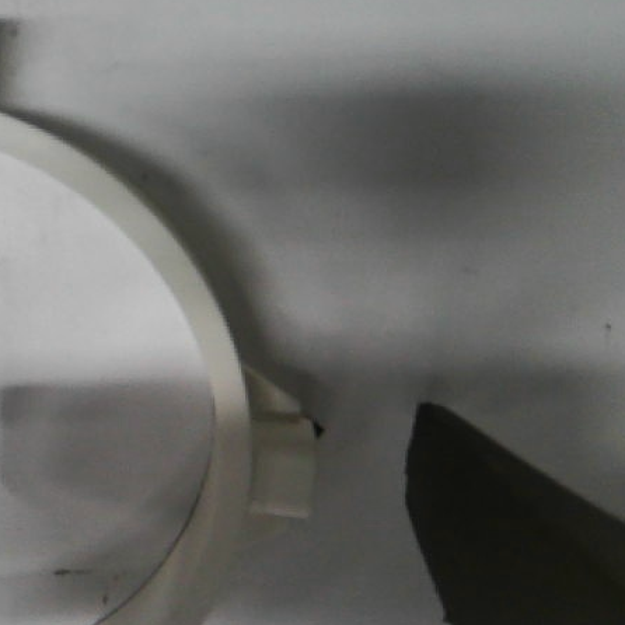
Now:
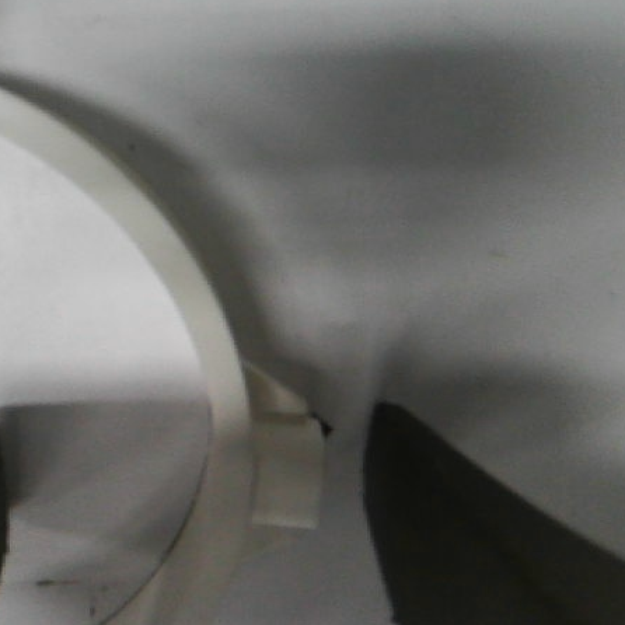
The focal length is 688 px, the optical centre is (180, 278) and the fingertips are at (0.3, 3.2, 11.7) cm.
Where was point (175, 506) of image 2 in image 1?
[183, 496]
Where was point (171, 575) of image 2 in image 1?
[178, 563]
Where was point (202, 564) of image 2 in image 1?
[206, 548]
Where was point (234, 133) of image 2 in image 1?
[237, 163]
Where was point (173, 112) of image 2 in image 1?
[181, 145]
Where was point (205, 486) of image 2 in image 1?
[210, 477]
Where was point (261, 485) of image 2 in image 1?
[259, 478]
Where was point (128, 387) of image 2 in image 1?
[138, 385]
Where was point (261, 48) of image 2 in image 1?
[262, 90]
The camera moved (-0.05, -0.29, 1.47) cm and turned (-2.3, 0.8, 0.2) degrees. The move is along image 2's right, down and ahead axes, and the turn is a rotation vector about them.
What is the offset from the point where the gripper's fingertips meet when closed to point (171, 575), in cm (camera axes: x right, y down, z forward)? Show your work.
Same point in image 1: (178, 563)
Lens distortion: small
Corrected for the turn = (178, 563) rotated by (2.3, -0.8, -0.2) degrees = (169, 531)
Parallax in y = 531 − 575 = -44 px
Pixels from centre = 531 − 278 = 253 px
Depth = (focal length × move down − pixels from centre × move ahead) / parallax = (688 × (-0.29) − 253 × 1.47) / (-44) = (-199.52 − 371.91) / (-44) = -571.43 / (-44) = 13.0 cm
Right of the camera = (x − centre x) × depth / focal length = (171 − 180) × 13.0 / 688 = -0.2 cm
Down from the camera = (y − centre y) × depth / focal length = (575 − 278) × 13.0 / 688 = 5.6 cm
From the fingertips = (right, down, depth) − fingertips = (-0.2, 5.6, 13.0) − (0.3, 3.2, 11.7) = (-0.5, 2.4, 1.3) cm
Is that point where the fingertips would close? no
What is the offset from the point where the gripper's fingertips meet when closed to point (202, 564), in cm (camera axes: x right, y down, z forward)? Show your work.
Same point in image 1: (206, 548)
Lens distortion: small
Corrected for the turn = (206, 548) rotated by (2.3, -0.8, -0.2) degrees = (197, 516)
Parallax in y = 516 − 564 = -48 px
Pixels from centre = 516 − 278 = 238 px
Depth = (focal length × move down − pixels from centre × move ahead) / parallax = (688 × (-0.29) − 238 × 1.47) / (-48) = (-199.52 − 349.86) / (-48) = -549.38 / (-48) = 11.4 cm
Right of the camera = (x − centre x) × depth / focal length = (202 − 180) × 11.4 / 688 = 0.4 cm
Down from the camera = (y − centre y) × depth / focal length = (564 − 278) × 11.4 / 688 = 4.7 cm
From the fingertips = (right, down, depth) − fingertips = (0.4, 4.7, 11.4) − (0.3, 3.2, 11.7) = (0.1, 1.5, -0.3) cm
Is that point where the fingertips would close? maybe
